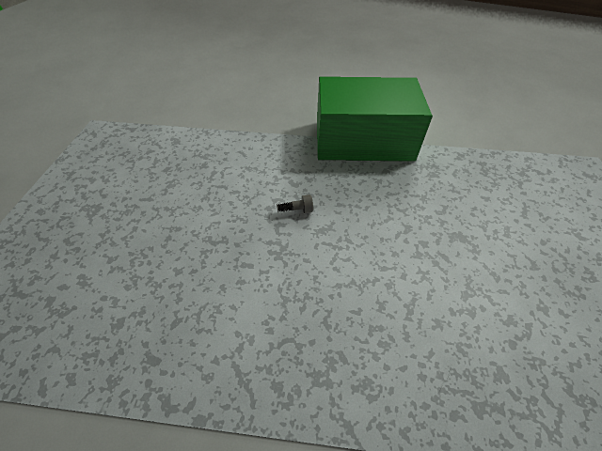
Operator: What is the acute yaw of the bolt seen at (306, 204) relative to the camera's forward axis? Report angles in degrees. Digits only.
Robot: 79
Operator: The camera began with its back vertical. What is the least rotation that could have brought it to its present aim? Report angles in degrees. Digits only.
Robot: 52
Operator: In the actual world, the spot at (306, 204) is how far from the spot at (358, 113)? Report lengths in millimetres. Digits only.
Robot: 92
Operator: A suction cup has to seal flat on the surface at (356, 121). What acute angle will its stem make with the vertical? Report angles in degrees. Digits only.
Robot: 90
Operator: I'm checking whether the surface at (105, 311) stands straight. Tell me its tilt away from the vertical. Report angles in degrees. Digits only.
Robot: 90
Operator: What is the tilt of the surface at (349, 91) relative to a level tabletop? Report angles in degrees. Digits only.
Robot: 0
